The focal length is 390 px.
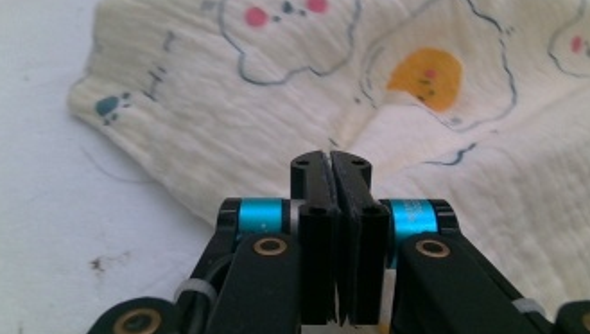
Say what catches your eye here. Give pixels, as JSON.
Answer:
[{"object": "cloth", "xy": [409, 105]}]

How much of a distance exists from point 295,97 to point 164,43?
0.184ft

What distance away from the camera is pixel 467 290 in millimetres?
62

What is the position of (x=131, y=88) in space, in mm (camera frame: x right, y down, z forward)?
(-68, -32, 160)

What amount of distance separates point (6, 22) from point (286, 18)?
0.166 m

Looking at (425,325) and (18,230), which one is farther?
(18,230)

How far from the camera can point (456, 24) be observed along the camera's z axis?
182 millimetres

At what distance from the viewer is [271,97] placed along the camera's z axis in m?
0.150

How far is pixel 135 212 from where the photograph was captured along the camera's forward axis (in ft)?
0.474

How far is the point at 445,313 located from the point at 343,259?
2.8cm

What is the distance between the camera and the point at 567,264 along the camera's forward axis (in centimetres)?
12.2

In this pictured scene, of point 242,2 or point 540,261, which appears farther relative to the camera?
point 242,2

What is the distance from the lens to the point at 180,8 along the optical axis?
155 mm

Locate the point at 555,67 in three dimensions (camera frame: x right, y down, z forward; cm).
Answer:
(12.8, -4.9, 19.2)

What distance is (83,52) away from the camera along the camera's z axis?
0.656 feet

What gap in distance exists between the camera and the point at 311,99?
0.160 m

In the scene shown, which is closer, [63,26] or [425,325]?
[425,325]

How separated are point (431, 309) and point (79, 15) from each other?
24.2 centimetres
